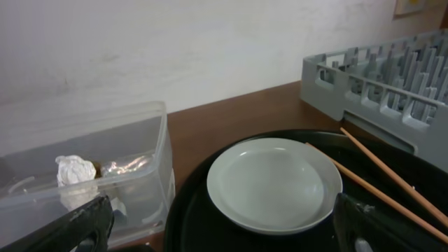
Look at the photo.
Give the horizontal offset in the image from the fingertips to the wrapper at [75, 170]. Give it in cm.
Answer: Roughly 23.5 cm left for the wrapper at [75, 170].
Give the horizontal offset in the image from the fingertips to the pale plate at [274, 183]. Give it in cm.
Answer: Roughly 7.5 cm right for the pale plate at [274, 183].
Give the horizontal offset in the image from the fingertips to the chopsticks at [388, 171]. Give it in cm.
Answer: Roughly 22.7 cm right for the chopsticks at [388, 171].
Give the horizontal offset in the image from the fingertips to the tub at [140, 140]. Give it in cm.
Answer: Roughly 15.7 cm left for the tub at [140, 140].
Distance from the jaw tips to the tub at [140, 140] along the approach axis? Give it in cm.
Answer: It's 29.6 cm.
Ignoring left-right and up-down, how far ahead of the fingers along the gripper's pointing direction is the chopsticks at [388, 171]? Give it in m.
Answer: Approx. 0.182 m.
